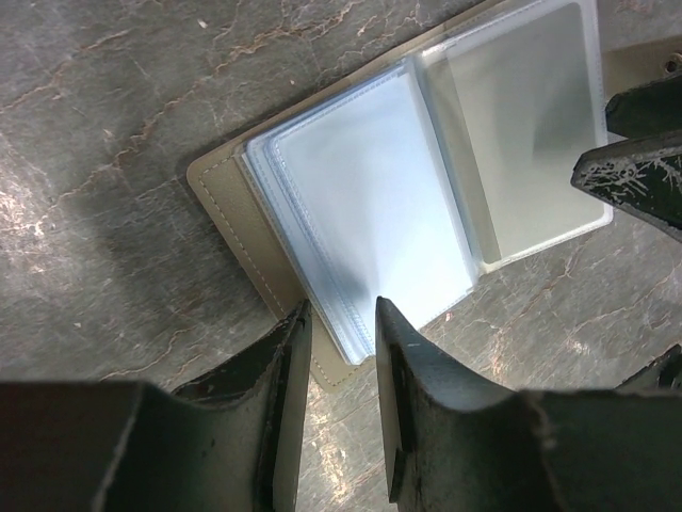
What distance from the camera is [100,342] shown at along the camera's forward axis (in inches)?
4.89

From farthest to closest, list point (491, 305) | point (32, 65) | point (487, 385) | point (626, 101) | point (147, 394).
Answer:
point (491, 305) > point (626, 101) > point (32, 65) > point (487, 385) > point (147, 394)

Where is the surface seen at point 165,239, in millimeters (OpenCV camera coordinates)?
(-55, -5, 125)

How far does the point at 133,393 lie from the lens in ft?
0.11

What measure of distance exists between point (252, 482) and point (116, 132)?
9.6 centimetres

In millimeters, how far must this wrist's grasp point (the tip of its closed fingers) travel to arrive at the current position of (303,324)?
30

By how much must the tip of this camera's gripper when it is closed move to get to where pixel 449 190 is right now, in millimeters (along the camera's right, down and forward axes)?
(41, -45, 10)

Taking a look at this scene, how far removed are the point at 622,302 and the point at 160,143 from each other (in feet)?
0.93

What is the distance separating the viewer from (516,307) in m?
0.22

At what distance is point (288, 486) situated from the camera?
0.09 meters

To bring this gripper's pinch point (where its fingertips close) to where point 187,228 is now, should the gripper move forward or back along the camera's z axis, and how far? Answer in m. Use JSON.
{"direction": "back", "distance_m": 0.022}

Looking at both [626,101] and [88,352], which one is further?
[626,101]

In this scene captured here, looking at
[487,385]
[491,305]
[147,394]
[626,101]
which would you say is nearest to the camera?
[147,394]

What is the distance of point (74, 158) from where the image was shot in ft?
0.36

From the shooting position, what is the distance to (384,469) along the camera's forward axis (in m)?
0.20

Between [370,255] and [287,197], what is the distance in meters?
0.04

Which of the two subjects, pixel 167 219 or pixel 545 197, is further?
pixel 545 197

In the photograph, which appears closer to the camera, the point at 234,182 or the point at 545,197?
the point at 234,182

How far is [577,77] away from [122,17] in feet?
0.48

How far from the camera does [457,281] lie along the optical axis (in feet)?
0.57

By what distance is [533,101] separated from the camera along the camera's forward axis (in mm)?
154

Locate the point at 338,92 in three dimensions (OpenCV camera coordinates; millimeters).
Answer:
(-3, -52, 132)

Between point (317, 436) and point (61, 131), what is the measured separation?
142 millimetres

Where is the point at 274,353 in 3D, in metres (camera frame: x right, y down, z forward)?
(-0.017, 0.022, 0.095)

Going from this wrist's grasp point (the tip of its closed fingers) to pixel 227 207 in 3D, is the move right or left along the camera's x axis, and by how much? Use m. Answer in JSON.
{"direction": "left", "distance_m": 0.035}

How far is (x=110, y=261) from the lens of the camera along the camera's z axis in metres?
0.12

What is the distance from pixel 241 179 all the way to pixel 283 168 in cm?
1.4
